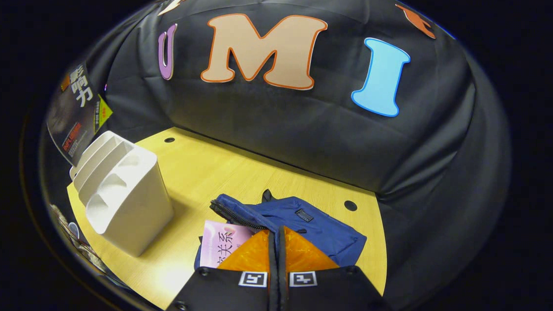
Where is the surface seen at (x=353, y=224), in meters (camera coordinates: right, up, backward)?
(0.241, -0.240, -0.403)

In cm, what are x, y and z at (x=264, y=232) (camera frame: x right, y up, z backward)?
(-1.1, -8.0, -12.9)

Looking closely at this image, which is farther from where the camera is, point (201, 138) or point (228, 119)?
point (201, 138)

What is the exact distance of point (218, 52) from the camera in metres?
0.411

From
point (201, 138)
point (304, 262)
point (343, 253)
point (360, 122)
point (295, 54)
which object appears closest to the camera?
point (304, 262)

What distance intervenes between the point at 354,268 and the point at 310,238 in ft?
1.011

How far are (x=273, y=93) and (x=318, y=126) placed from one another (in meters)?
0.189

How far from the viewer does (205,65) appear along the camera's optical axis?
0.452 meters

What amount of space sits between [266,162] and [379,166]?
1.435ft

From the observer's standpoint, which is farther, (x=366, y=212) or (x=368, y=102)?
(x=366, y=212)

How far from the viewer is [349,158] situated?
50.8cm

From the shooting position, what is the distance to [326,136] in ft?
1.619

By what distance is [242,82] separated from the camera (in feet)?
1.556

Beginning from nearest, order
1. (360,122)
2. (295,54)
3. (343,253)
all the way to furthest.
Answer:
(343,253)
(295,54)
(360,122)

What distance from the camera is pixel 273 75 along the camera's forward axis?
0.431 meters

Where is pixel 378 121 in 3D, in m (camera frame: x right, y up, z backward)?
(0.308, 0.123, -0.393)

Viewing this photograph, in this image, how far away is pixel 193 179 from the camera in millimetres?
453

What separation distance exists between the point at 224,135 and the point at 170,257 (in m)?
0.554

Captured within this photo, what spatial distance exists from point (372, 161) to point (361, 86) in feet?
0.952

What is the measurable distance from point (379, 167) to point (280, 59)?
52.8cm

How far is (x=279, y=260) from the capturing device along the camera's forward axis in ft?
0.272

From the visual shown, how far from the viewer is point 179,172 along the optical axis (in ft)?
1.527

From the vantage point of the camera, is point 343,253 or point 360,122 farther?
point 360,122
